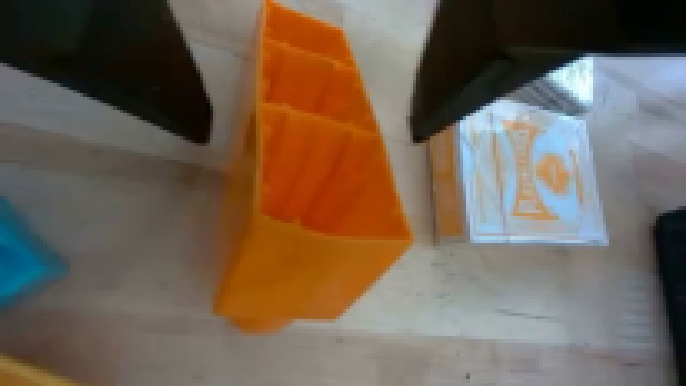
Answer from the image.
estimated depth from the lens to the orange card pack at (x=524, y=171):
5.6 inches
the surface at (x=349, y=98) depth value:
3.7 inches
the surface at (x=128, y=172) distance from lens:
3.8 inches
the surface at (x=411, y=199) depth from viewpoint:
5.4 inches
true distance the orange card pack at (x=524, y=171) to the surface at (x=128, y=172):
5.7 inches
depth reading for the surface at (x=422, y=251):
5.3 inches
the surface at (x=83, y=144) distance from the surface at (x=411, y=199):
4.3 inches
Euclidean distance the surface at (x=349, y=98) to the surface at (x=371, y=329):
3.1 inches
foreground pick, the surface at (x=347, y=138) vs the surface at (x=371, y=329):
The surface at (x=347, y=138)
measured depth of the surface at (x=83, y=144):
3.7 inches
